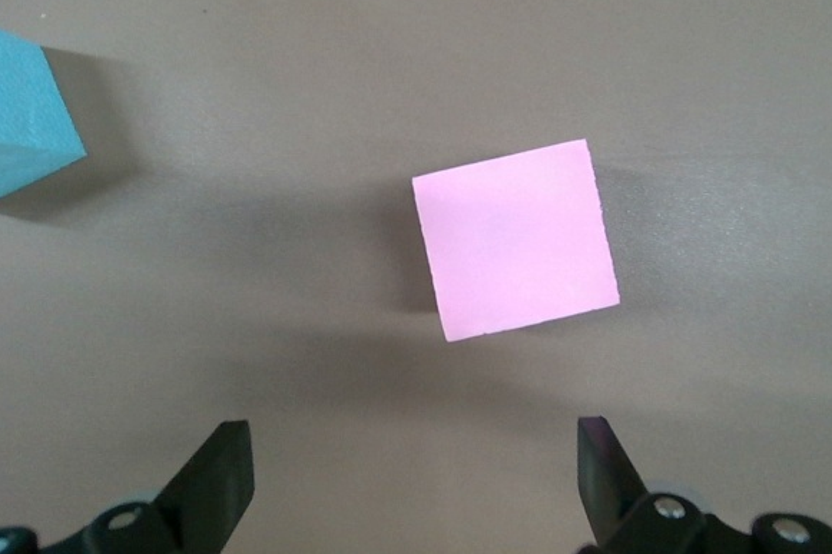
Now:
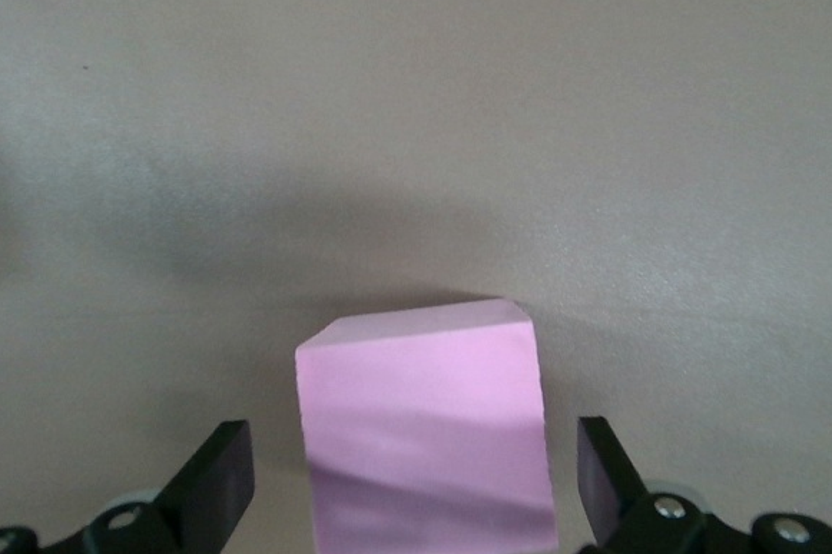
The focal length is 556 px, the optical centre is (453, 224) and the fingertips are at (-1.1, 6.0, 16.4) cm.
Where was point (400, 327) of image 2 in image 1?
[482, 165]
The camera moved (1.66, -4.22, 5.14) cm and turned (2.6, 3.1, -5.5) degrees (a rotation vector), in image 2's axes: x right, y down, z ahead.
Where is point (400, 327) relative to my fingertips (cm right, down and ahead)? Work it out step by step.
Match in image 1: (482, 165)
Lens distortion: small
Corrected for the turn = (482, 165) rotated by (-2.6, -3.1, 5.5) degrees = (456, 192)
Shift in y = 192 - 327 = -135 px
Pixels from centre = 192 - 224 = -32 px
Depth = (focal length * move down - pixels from centre * move ahead) / shift = (556 * (-4.22) - (-32) * 5.14) / (-135) = (-2346.32 - (-164.48)) / (-135) = -2181.84 / (-135) = 16.2 cm
Right of the camera = (x - centre x) * depth / focal length = (400 - 453) * 16.2 / 556 = -1.5 cm
Down from the camera = (y - centre y) * depth / focal length = (327 - 224) * 16.2 / 556 = 3.0 cm
Offset = (right, down, depth) - fingertips = (-1.5, 3.0, 16.2) - (-1.1, 6.0, 16.4) = (-0.4, -3.0, -0.2) cm
Would closing now pinch that exact spot? no
